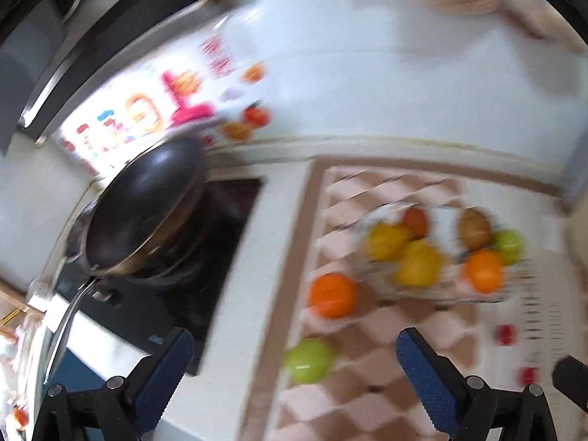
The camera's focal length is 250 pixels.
If the camera had to dodge the patterned fruit plate seen at (492, 295), which way should it dodge, right or left?

left

If the patterned fruit plate seen at (492, 295) were shoved to the left across the picture, would it head toward the edge or the middle?

the middle

